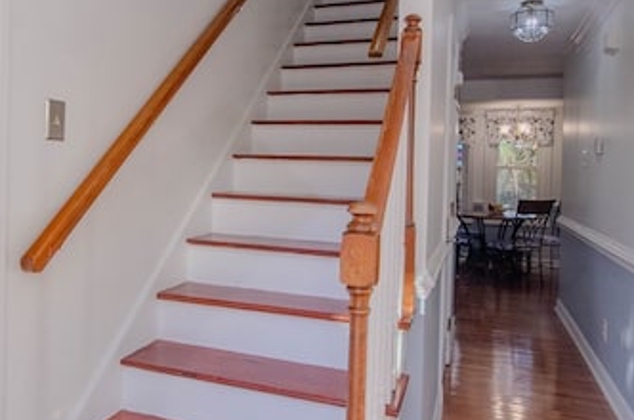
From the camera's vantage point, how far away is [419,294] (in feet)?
7.22

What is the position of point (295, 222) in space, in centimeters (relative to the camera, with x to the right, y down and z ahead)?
(-10, 5, 254)

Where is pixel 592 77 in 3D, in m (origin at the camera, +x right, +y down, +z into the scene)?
(2.04, -1.01, 4.49)

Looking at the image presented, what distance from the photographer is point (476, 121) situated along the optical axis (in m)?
8.81

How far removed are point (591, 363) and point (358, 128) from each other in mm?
2547

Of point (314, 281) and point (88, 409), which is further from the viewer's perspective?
point (314, 281)

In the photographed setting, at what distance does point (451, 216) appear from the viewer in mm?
4022

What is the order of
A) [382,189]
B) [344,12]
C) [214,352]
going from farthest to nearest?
[344,12]
[214,352]
[382,189]

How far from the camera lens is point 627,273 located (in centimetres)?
336

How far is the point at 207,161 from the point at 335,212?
64cm

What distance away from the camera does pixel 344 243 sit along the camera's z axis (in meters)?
1.24

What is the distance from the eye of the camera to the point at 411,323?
2.24m

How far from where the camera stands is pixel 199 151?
8.29 ft

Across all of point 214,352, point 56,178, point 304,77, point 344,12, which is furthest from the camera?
point 344,12

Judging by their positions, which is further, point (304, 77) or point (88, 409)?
point (304, 77)

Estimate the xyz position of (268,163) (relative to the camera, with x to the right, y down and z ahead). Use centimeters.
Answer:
(-24, -23, 278)

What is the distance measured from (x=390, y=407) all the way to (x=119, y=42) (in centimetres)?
148

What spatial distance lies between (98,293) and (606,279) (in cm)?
322

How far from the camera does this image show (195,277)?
8.03 feet

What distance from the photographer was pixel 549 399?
361cm

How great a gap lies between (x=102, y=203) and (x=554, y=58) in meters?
5.63

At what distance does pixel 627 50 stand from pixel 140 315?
10.1 feet
